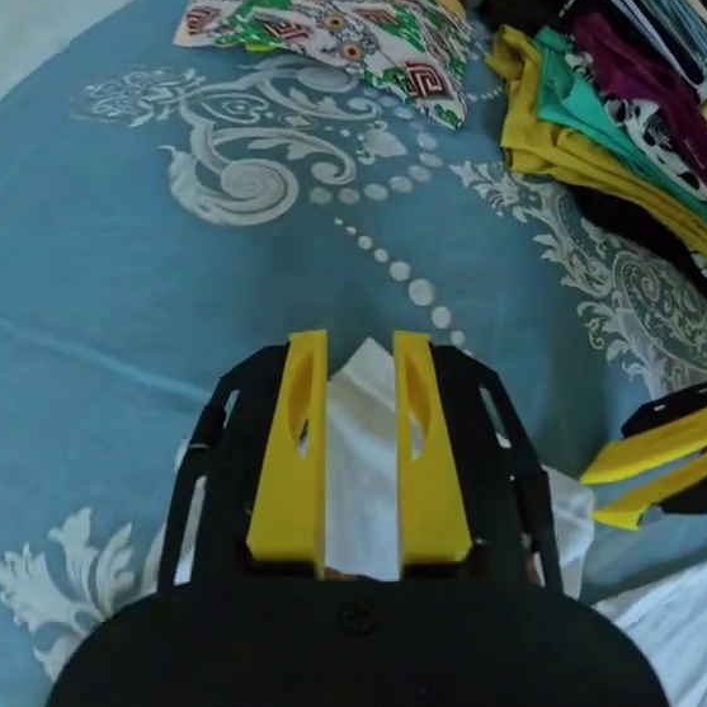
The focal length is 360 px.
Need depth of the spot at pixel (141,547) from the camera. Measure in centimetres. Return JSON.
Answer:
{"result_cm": 16.6}
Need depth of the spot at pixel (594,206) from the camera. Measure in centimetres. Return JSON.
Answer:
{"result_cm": 32.0}
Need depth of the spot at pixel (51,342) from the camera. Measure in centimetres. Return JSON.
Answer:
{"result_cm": 18.4}
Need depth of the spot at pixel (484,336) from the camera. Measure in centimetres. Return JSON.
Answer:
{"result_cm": 25.3}
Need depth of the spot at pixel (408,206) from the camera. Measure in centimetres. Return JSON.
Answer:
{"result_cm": 27.4}
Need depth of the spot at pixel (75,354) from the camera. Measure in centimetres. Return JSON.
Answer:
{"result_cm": 18.6}
